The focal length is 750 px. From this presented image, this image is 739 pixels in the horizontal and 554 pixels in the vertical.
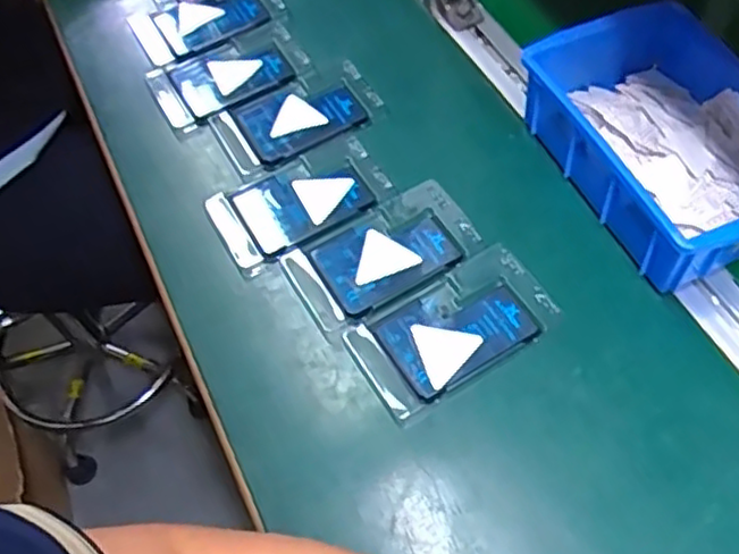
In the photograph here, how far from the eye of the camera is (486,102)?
589mm

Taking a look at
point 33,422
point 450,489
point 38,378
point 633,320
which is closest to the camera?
point 450,489

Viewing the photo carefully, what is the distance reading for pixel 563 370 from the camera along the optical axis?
46.1cm

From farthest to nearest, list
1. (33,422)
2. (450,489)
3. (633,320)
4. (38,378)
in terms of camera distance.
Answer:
1. (38,378)
2. (33,422)
3. (633,320)
4. (450,489)

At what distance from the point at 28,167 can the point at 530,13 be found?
550 millimetres

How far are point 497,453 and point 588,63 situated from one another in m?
0.299

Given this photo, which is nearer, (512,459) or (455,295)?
(512,459)

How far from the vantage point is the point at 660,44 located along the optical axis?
1.809 ft

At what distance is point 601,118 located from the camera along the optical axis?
0.520 metres

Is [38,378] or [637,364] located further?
[38,378]

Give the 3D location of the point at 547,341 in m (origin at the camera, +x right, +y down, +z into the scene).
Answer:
(0.113, 0.041, 0.470)

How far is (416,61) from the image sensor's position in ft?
2.077

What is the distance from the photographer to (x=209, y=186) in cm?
57.1

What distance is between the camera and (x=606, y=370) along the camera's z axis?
0.460 m

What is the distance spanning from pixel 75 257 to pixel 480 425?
21.75 inches

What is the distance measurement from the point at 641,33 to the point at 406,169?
0.198 meters

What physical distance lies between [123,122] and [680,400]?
1.582ft

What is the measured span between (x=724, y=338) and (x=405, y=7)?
15.24 inches

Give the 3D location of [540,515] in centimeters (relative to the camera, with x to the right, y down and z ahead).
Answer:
(9.7, 13.4, 41.6)

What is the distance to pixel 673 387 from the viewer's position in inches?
17.83

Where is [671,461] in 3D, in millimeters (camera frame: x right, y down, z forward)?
(174, 106, 424)

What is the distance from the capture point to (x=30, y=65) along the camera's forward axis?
2.894 feet

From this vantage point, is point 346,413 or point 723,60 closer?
point 346,413
